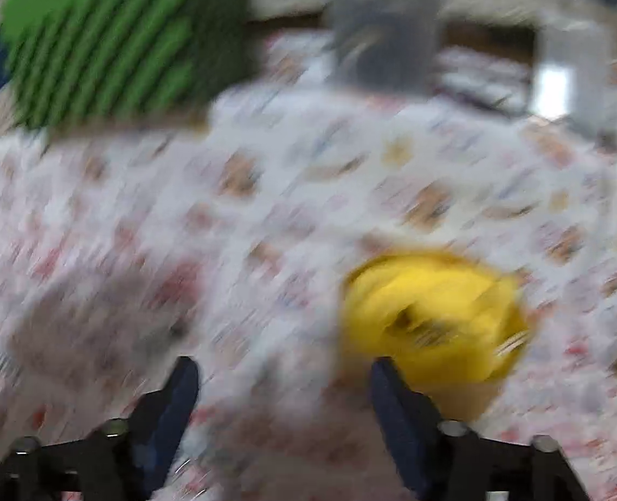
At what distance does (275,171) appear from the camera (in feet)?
0.72

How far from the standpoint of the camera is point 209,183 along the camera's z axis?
231 mm

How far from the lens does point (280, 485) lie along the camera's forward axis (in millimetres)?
130

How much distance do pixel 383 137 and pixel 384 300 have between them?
4.14 inches

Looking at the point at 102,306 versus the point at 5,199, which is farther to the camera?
the point at 5,199

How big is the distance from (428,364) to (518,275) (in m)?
0.15

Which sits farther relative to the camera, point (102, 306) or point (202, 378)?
point (102, 306)

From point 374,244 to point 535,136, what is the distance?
14.4cm

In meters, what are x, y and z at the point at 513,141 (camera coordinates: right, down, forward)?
(0.135, -0.074, 0.180)

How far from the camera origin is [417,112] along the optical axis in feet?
0.61

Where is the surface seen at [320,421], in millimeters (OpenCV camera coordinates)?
(8, 92, 164)

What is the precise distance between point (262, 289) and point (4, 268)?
0.32 metres

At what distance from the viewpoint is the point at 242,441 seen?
14.9 cm

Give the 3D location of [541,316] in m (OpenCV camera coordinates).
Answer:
(0.205, 0.053, 0.235)

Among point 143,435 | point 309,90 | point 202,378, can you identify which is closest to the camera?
point 143,435

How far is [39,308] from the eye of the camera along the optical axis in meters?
0.21

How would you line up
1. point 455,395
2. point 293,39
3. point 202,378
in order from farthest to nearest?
point 293,39
point 202,378
point 455,395

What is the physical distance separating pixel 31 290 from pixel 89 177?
127mm

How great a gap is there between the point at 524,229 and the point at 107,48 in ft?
1.02

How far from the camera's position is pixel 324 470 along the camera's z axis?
139 millimetres

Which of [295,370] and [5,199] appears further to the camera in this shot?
[5,199]

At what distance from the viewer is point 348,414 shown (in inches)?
6.59

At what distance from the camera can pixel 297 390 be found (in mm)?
180
